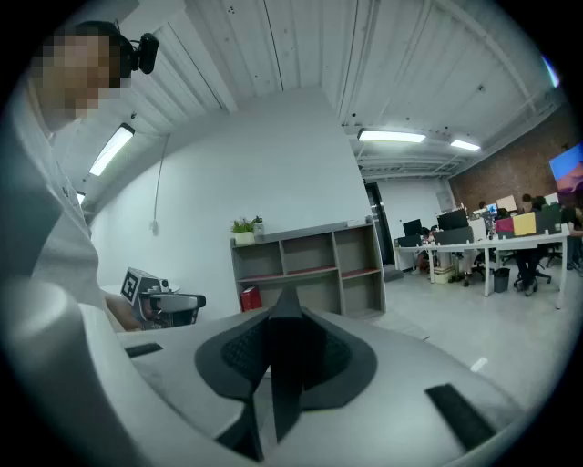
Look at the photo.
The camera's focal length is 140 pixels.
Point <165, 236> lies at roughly 103.0 centimeters from the camera.
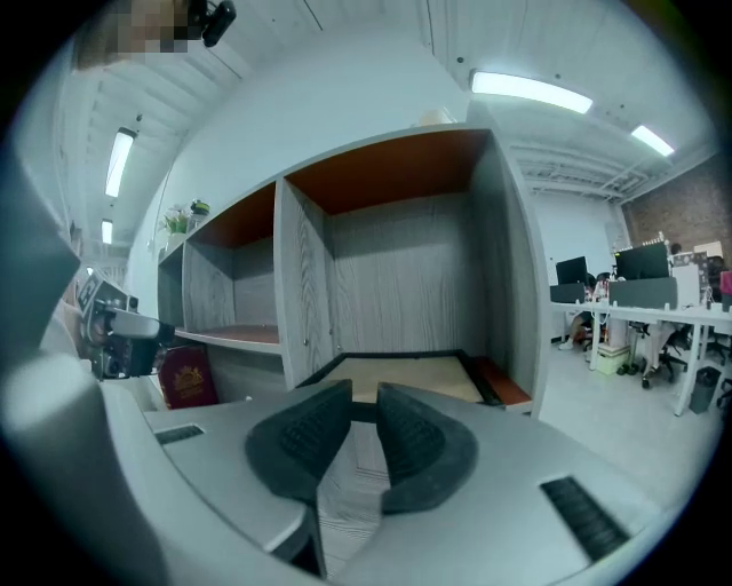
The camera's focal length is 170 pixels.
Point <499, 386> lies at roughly 14.1 centimeters from the camera.
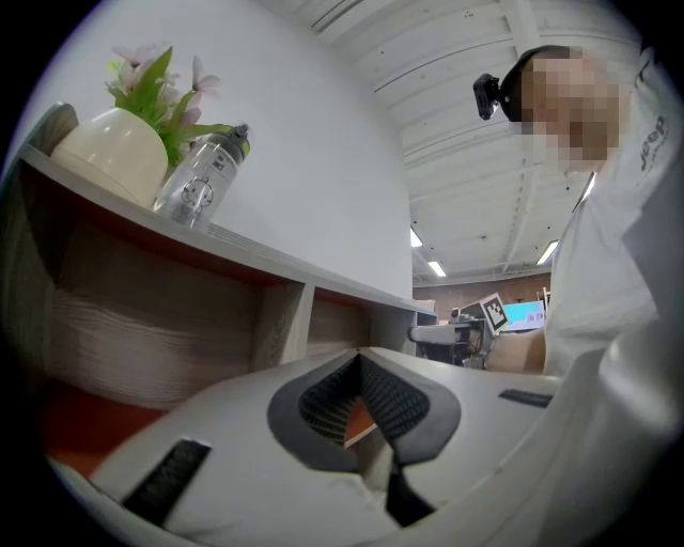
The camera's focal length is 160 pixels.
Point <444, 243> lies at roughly 309.6 centimeters from the camera.
